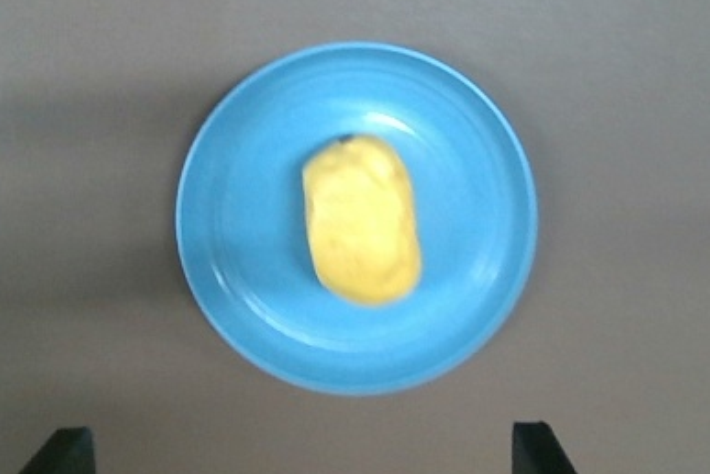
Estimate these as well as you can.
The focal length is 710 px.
- In this image, is the potato narrower than 10 cm? Return JSON.
- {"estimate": true}
- Actual length of the potato, please. [cm] No need to be exact. Return JSON.
- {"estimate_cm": 9}
- For this image, determine the depth of the plate. [cm] No need to be exact. Return JSON.
- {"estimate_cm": 40}
